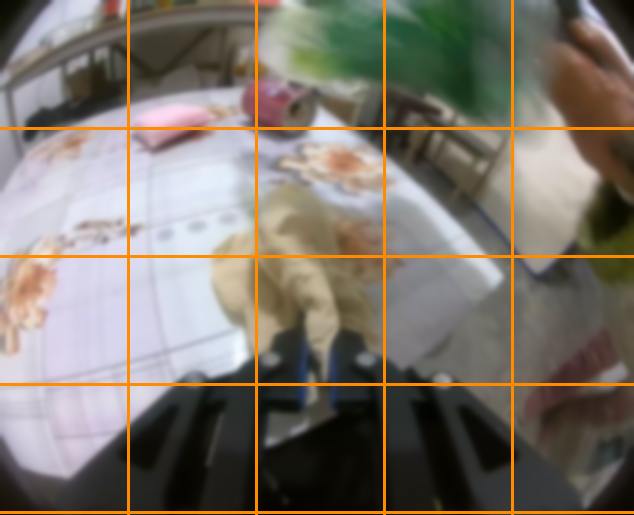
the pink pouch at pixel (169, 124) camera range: 215 mm
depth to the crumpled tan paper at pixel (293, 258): 109 mm
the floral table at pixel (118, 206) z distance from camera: 156 mm
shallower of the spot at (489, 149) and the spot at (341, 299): the spot at (341, 299)
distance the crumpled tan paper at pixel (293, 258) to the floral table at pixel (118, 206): 173 mm
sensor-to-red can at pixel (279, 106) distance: 245 mm
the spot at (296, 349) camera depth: 85 mm
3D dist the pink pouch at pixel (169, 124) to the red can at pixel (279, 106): 132 mm
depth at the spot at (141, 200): 166 mm
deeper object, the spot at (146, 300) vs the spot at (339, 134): the spot at (339, 134)
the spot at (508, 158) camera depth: 1040 mm
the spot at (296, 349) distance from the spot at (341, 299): 40 mm
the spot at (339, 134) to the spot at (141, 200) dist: 270 mm
